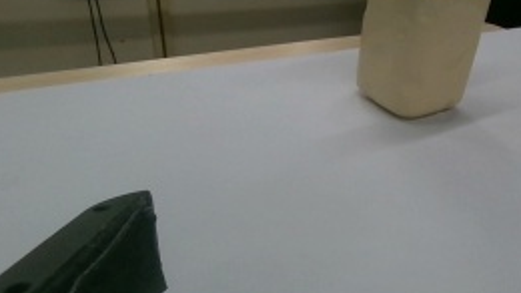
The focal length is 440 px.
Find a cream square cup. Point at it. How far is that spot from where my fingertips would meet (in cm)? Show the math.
Where the fingertips would meet: pixel (354, 208), depth ≈ 11.4 cm
Cream square cup: pixel (421, 31), depth ≈ 33.0 cm
Forward = object depth - fingertip depth = 33.0 - 11.4 = 21.6 cm
Right of the fingertips ≈ 7.0 cm
Down from the fingertips ≈ -12.0 cm
Total distance = √(forward² + right² + down²) = √(21.6² + 7.0² + (-12.0)²) = 25.7 cm
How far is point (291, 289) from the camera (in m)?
0.22
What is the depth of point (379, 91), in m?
0.38
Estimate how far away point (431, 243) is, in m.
0.25
